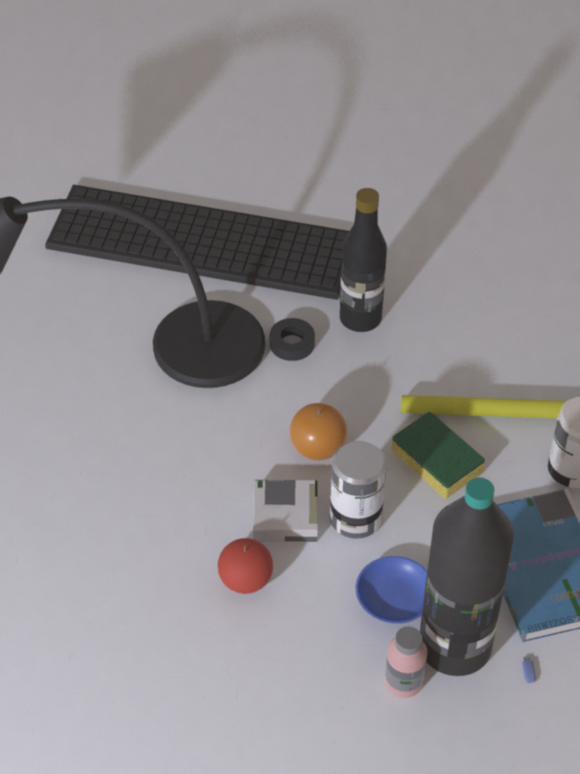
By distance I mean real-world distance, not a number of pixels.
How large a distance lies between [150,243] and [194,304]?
0.460ft

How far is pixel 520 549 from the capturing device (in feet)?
6.584

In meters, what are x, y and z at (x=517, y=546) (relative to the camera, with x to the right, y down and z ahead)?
(0.282, 0.197, 2.009)

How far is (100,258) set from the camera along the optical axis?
234.7 cm

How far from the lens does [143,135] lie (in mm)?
2523

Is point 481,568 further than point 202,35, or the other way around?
point 202,35

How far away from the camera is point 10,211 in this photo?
204.5 cm

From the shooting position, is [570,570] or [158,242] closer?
[570,570]

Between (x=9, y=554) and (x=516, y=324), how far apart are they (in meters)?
0.771

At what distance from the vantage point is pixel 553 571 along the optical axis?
1986 mm

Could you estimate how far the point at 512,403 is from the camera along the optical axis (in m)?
2.148

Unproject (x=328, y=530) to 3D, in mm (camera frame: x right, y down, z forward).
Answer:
(48, 180, 2046)

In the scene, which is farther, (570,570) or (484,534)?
(570,570)

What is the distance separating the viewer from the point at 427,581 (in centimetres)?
182.5

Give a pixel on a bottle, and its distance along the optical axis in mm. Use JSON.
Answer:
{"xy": [465, 580], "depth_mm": 1758}

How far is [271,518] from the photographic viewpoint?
6.648 ft

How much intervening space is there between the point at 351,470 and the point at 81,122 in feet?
2.876

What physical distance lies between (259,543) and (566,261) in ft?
2.265
